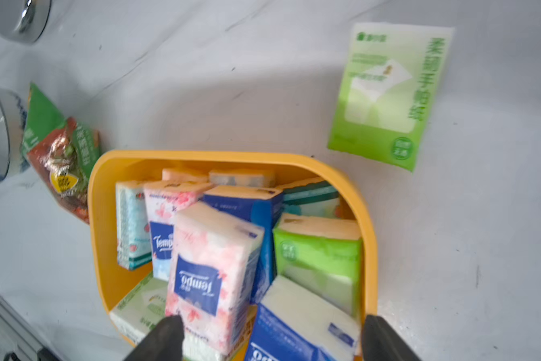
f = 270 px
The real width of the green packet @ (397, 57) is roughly 0.052m.
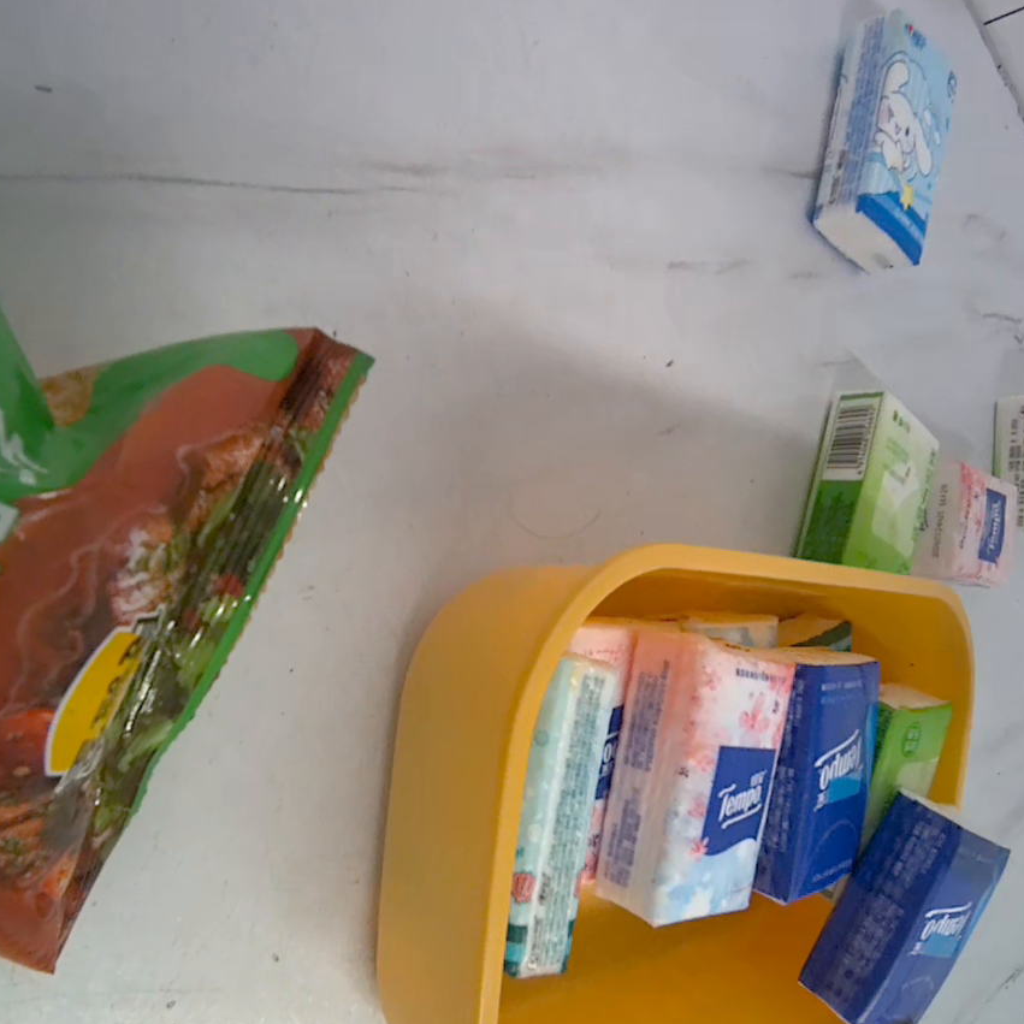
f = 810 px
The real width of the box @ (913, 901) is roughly 0.046m.
